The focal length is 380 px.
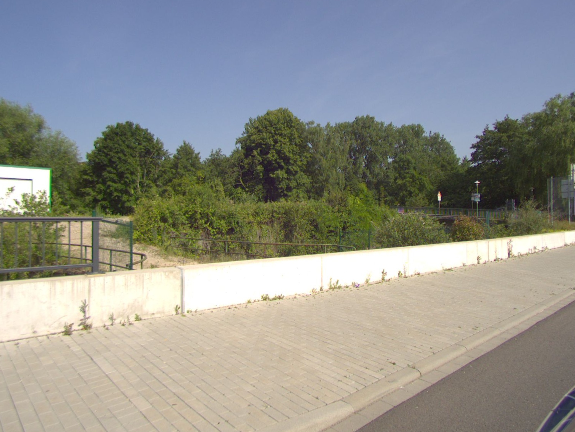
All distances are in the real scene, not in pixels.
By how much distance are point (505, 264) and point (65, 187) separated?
49.7m

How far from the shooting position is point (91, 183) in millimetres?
52702

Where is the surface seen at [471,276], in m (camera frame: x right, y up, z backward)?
(3.98, -1.26, -8.42)

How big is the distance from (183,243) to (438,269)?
13.3 m

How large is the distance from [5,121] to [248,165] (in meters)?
32.5

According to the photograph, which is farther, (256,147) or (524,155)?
(256,147)

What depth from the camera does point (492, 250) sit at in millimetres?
11231

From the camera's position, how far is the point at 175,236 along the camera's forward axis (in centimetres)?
1634

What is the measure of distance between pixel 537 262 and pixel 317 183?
2047 inches

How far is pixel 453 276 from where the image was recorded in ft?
27.8

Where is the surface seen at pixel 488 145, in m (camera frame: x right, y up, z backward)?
(29.68, 9.97, -57.24)

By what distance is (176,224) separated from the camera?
19.1 m

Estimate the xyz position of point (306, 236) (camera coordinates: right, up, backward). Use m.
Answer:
(1.21, -1.26, -24.23)

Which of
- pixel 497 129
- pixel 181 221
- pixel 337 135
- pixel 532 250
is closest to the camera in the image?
pixel 532 250

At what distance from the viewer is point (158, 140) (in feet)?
187

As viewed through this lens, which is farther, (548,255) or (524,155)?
(524,155)

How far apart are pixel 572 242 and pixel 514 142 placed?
4137 centimetres

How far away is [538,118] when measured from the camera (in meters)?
48.5

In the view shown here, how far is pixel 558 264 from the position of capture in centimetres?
1039

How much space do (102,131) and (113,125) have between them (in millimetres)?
2189

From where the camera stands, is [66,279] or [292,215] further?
[292,215]

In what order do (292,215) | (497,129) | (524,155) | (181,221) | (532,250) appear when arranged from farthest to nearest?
1. (497,129)
2. (524,155)
3. (292,215)
4. (181,221)
5. (532,250)

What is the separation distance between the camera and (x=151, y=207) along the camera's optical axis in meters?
18.7
